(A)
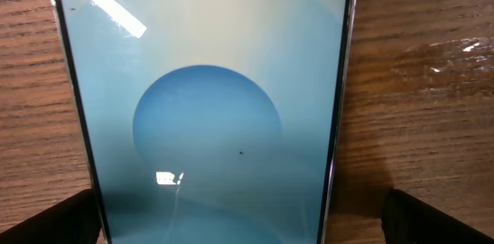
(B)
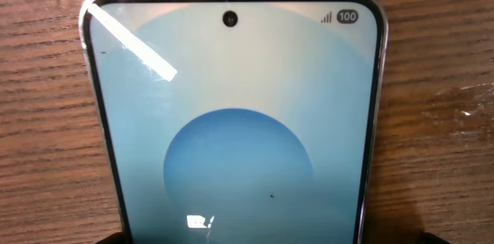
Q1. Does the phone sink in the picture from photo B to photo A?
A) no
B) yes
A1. A

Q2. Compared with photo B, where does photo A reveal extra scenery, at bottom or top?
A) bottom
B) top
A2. A

